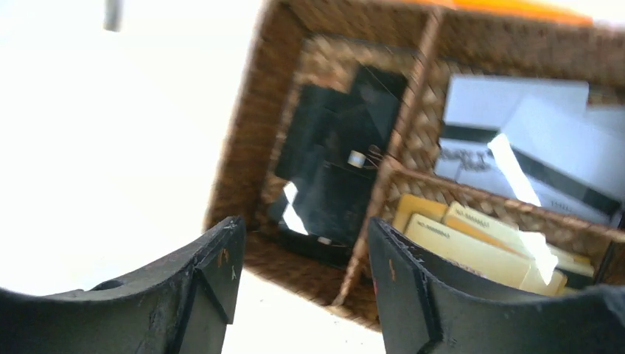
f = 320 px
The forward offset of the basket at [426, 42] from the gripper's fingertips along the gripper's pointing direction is 4.2 in.
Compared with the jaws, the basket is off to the right.
